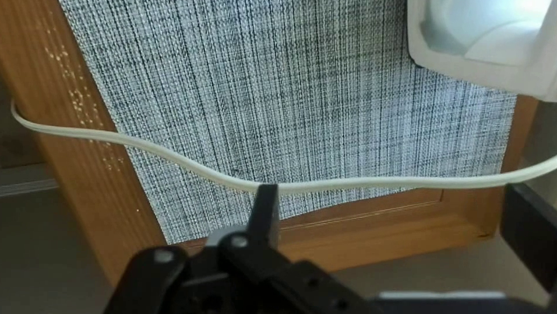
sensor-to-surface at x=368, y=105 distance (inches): 14
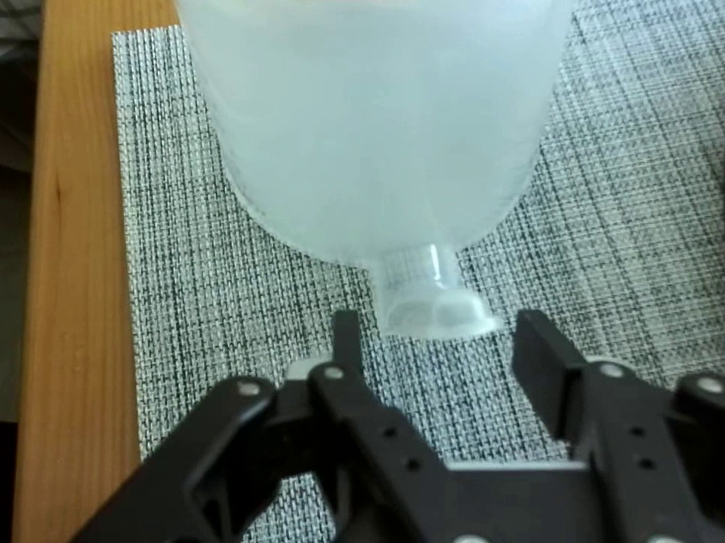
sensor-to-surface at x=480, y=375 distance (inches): 8
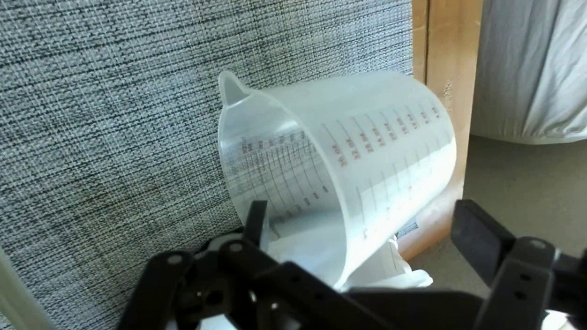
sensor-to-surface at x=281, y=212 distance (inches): 11
